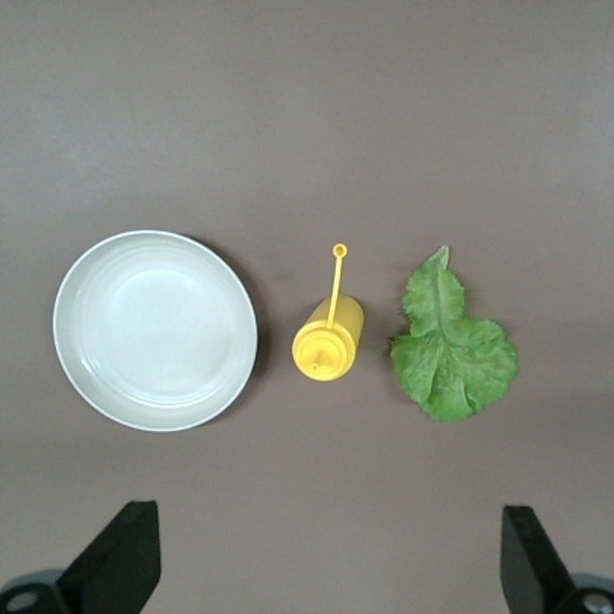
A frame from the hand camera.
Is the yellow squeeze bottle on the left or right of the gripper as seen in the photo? Left.
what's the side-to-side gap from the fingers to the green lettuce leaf Right 8.9 cm.
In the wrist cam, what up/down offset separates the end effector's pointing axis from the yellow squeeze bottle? Up 0.3 cm.
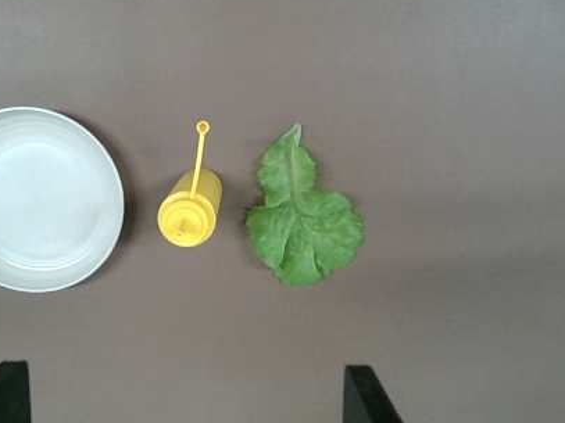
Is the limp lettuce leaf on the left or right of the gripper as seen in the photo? Right.
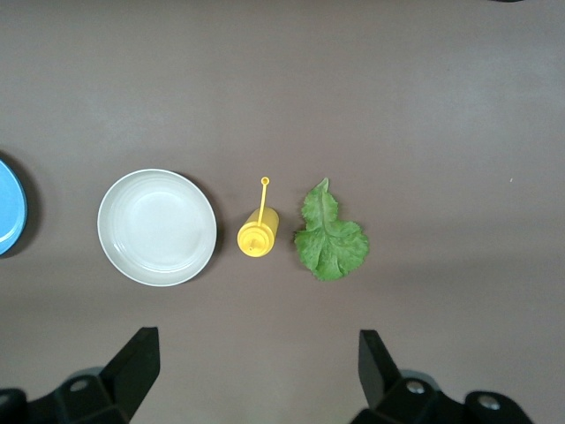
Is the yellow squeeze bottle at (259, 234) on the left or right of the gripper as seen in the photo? Left.
